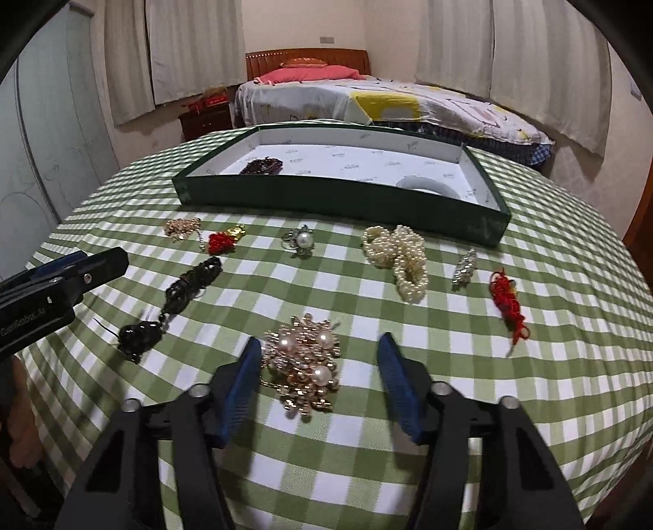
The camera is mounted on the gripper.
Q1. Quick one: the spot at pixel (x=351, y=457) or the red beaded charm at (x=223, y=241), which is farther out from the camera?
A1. the red beaded charm at (x=223, y=241)

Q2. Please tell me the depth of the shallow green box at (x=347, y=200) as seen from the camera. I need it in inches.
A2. 7.3 inches

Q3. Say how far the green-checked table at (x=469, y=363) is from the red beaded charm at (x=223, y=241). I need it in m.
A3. 0.181 meters

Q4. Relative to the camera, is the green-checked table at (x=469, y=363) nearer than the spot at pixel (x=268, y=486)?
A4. no

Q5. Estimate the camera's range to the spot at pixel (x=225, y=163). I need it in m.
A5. 0.297 meters

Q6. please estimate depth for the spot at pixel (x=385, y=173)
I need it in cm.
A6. 26.0 centimeters

